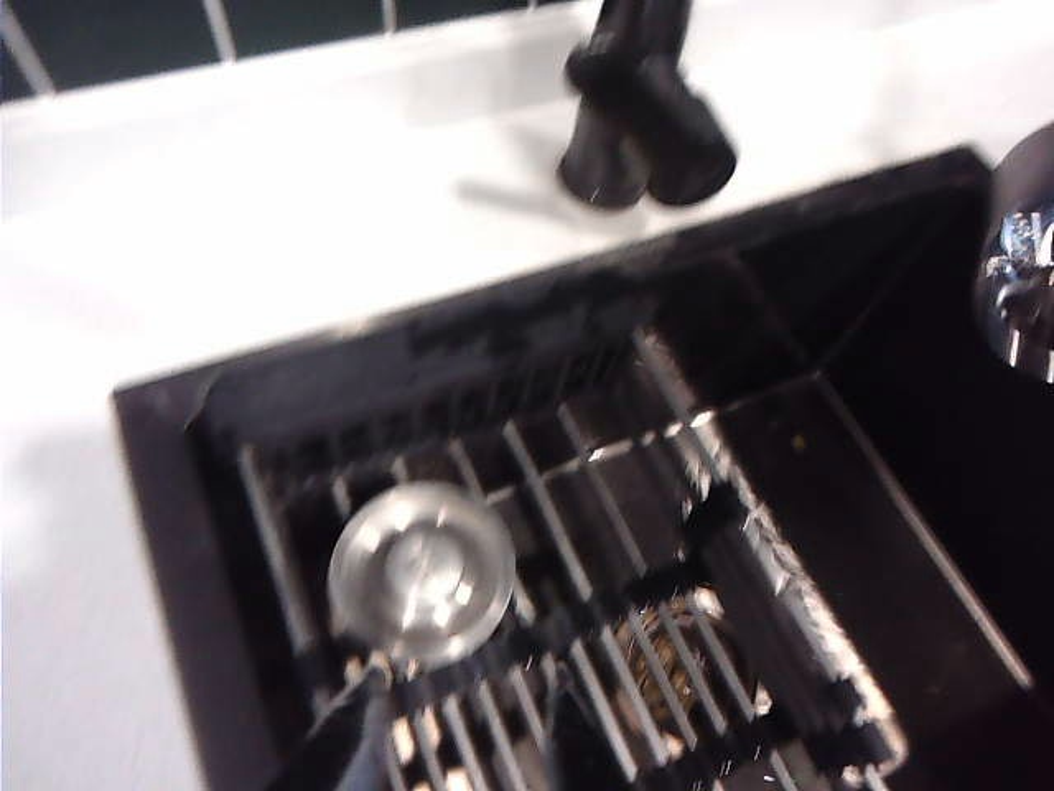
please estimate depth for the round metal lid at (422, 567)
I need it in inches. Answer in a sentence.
The z-distance from the camera to the round metal lid at (422, 567) is 13.7 inches.
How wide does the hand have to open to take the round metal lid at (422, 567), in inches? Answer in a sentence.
Measured across, the round metal lid at (422, 567) comes to 3.3 inches.
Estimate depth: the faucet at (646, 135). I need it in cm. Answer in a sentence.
The faucet at (646, 135) appears at a camera distance of 29.0 centimeters.
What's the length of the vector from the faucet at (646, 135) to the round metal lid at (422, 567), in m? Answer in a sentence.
The straight-line distance between the faucet at (646, 135) and the round metal lid at (422, 567) is 0.213 meters.
